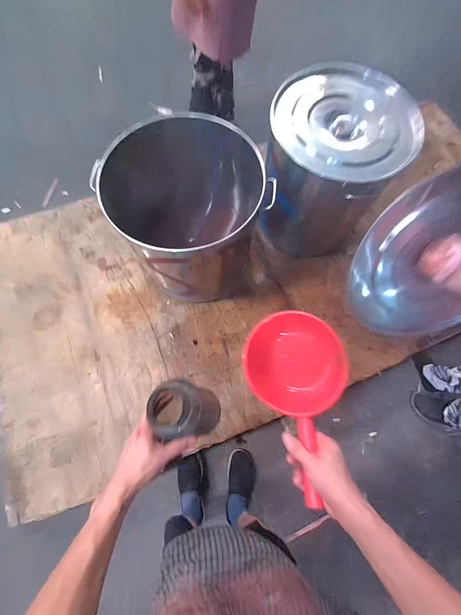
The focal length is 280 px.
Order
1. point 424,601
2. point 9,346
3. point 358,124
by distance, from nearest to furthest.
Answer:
1. point 424,601
2. point 358,124
3. point 9,346

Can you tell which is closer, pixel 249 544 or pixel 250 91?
pixel 249 544

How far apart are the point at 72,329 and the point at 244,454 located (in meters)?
0.887

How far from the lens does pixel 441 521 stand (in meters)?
1.265

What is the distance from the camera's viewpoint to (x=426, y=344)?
1.210 m

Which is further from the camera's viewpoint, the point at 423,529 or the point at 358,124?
the point at 423,529

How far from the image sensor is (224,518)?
1.109 meters

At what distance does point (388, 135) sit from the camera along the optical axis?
871 millimetres

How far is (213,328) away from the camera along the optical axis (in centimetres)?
115.7

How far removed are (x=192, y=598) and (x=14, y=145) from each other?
2.675 m

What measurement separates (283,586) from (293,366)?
0.436 meters

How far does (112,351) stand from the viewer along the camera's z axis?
1.125 meters

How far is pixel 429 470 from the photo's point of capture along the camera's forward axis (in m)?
1.300

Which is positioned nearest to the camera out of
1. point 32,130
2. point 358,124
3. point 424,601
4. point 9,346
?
point 424,601

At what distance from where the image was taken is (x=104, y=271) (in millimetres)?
1216

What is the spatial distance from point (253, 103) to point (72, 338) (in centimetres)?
221.6

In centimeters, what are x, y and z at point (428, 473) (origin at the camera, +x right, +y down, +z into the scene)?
(92.6, 77.8, 129.8)

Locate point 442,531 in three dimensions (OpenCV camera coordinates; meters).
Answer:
(0.967, 1.019, 1.262)

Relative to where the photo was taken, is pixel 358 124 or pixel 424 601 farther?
pixel 358 124

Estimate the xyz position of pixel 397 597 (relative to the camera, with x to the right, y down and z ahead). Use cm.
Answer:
(20.6, 35.6, 34.1)

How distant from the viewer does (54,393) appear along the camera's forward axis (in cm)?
106.9

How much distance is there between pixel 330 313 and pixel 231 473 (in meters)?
0.786

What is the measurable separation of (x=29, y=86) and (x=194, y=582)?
2880 mm
